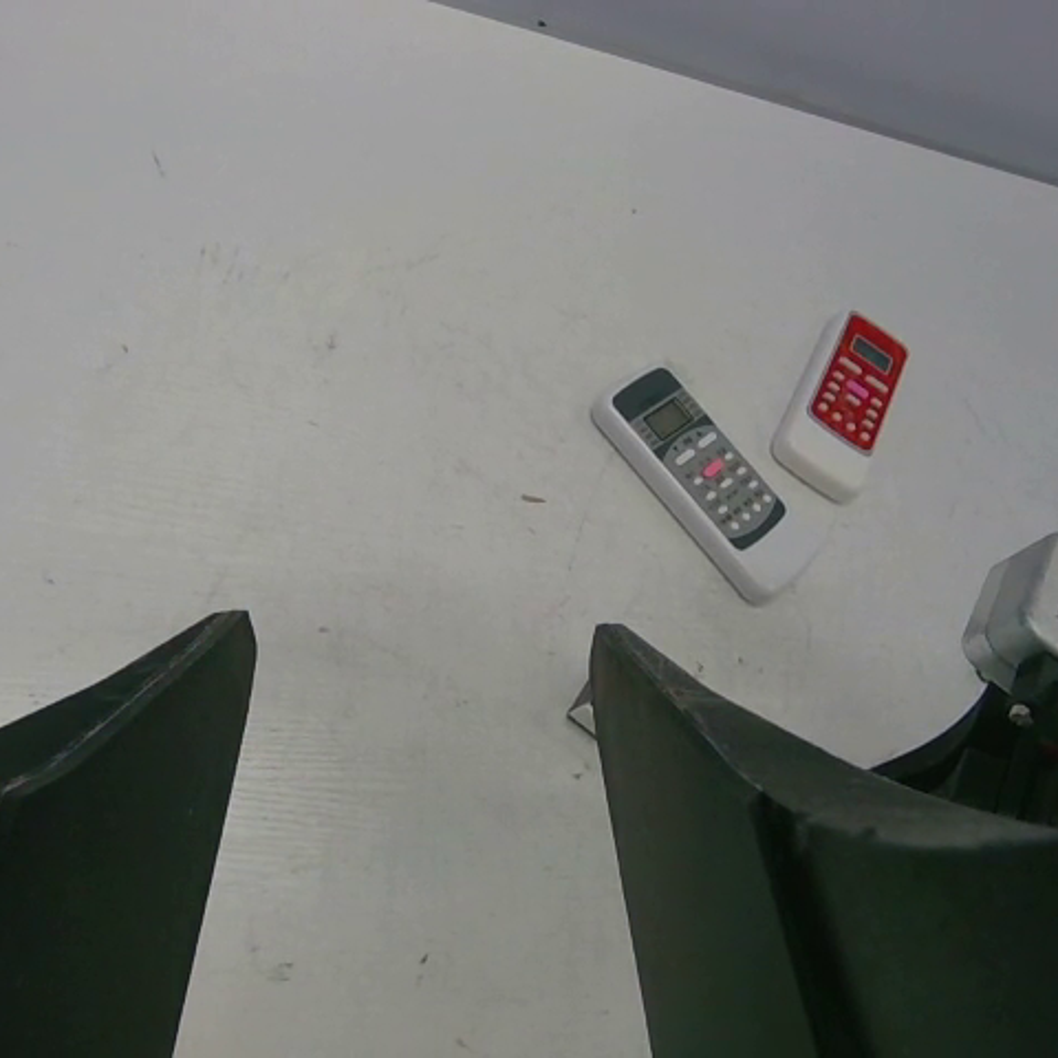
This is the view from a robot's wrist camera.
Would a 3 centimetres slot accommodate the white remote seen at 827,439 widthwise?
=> No
